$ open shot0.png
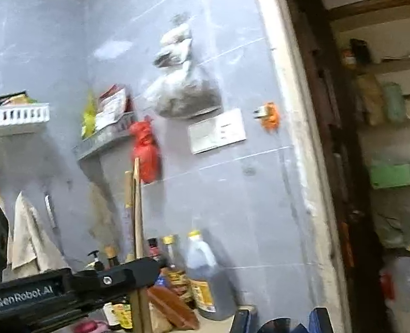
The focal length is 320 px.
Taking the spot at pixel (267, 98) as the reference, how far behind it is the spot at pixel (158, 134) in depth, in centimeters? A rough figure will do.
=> 21 centimetres
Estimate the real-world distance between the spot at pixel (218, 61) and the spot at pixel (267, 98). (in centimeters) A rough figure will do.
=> 19 centimetres
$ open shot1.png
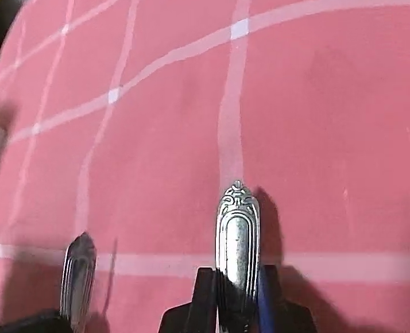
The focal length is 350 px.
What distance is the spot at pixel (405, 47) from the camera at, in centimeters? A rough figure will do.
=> 11 centimetres
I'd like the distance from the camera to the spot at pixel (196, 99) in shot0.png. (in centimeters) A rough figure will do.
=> 82 centimetres
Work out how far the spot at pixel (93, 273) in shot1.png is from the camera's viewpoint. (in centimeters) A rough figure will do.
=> 17 centimetres
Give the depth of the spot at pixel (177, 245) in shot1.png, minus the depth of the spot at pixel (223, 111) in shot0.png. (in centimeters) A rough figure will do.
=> -70 centimetres
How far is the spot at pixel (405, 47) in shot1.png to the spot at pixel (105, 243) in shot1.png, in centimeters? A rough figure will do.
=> 16 centimetres
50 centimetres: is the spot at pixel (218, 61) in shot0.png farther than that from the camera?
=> Yes
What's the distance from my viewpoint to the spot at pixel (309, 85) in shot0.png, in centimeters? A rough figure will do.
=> 80 centimetres
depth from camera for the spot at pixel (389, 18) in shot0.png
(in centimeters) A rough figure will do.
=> 165 centimetres
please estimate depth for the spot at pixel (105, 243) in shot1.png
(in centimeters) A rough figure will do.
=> 17 centimetres
